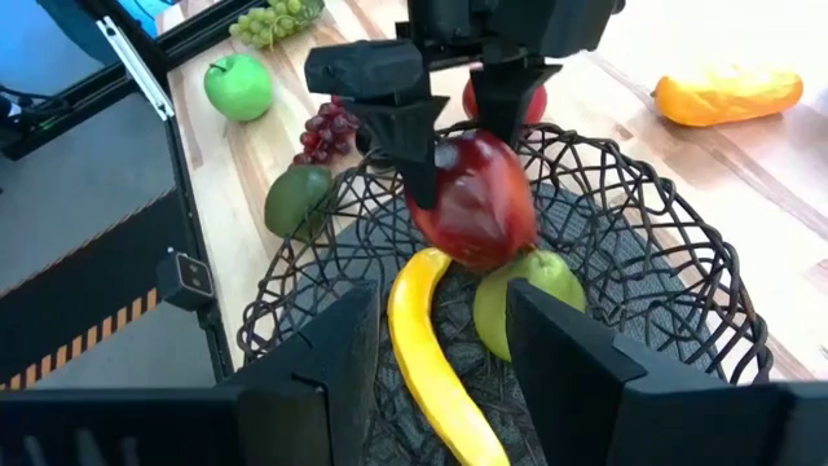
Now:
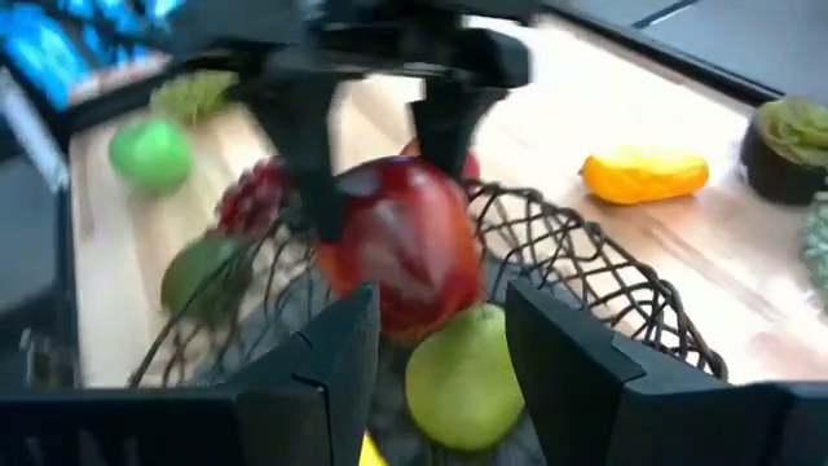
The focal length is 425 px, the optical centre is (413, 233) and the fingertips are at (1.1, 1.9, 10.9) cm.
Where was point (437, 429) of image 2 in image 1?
[495, 343]
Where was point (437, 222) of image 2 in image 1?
[503, 189]
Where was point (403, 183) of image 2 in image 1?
[477, 160]
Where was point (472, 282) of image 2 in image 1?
[532, 235]
